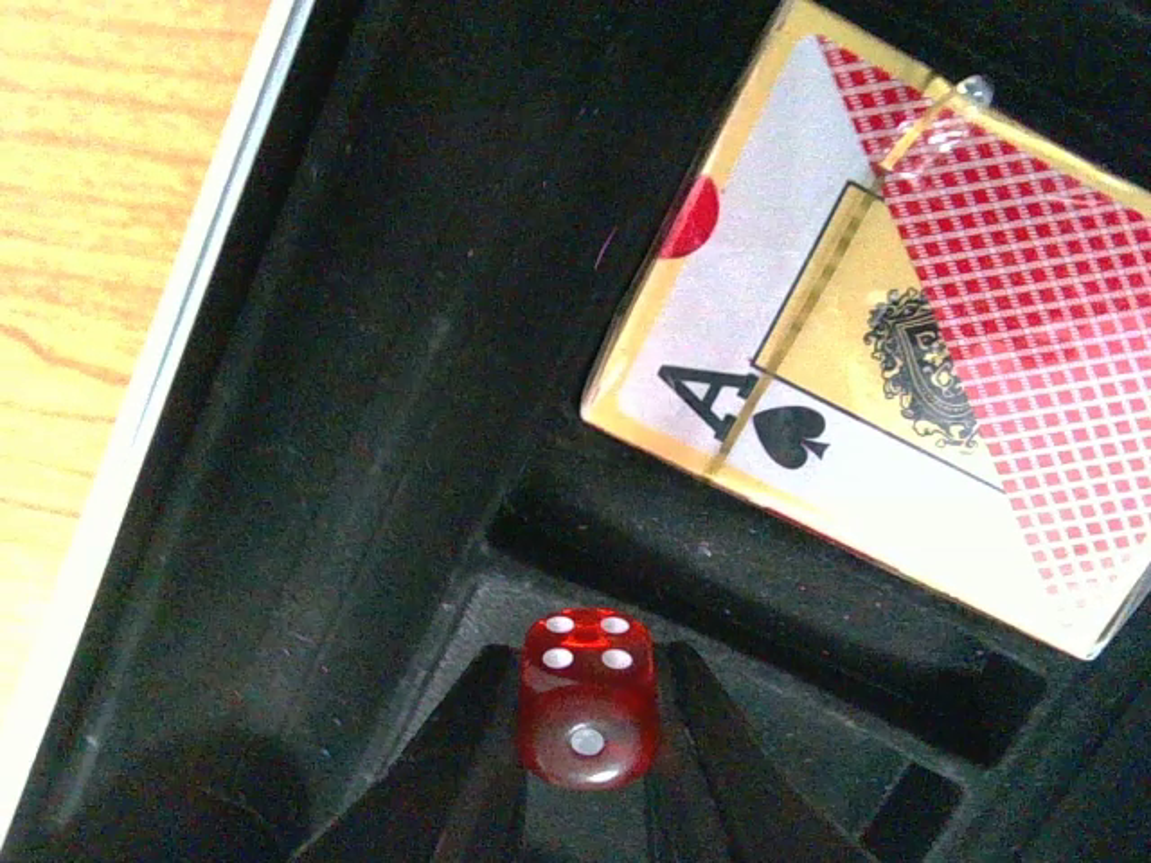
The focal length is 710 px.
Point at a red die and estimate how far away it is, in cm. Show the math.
Pixel: (588, 714)
Edge pixels: (588, 608), (588, 788)
Span in the image = 788 - 608 = 180 px
Real span ≈ 2.2 cm
Depth = focal length * real span / span in the image = 710 * 2.2 / 180 = 8.7 cm
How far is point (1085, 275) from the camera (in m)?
0.104
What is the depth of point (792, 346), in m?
0.106
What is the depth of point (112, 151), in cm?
12.3
